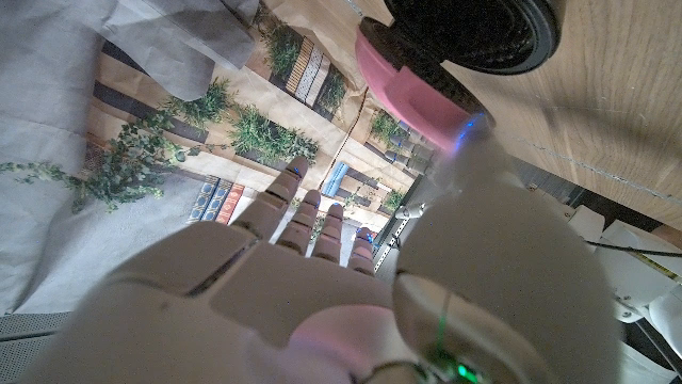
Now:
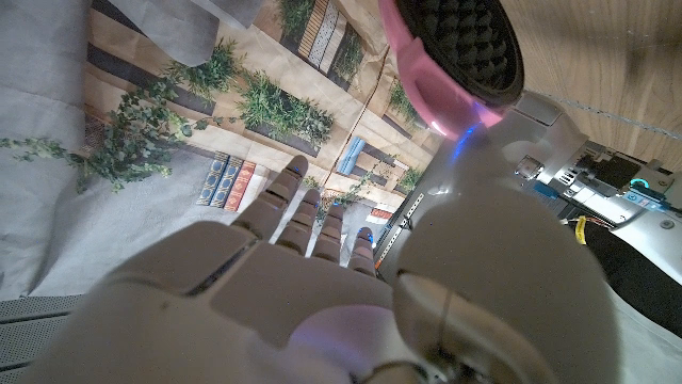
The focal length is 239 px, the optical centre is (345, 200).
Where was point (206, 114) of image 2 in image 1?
[199, 142]
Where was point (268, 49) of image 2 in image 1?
[258, 86]
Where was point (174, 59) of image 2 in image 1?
[172, 94]
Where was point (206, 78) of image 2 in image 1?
[200, 111]
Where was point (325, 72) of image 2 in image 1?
[310, 105]
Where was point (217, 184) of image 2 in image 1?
[207, 204]
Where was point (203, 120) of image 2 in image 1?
[195, 147]
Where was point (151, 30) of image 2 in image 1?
[153, 70]
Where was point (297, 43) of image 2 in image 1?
[285, 81]
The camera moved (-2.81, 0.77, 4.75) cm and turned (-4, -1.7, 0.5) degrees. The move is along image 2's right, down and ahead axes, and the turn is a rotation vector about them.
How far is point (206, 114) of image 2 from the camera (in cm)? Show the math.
Match in image 1: (199, 142)
Lens distortion: small, but non-square pixels can throw off triangulation
Depth by eye ~ 49.4 cm
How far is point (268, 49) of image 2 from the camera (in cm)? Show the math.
Match in image 1: (258, 86)
Lens distortion: small, but non-square pixels can throw off triangulation
Depth by eye ~ 48.9 cm
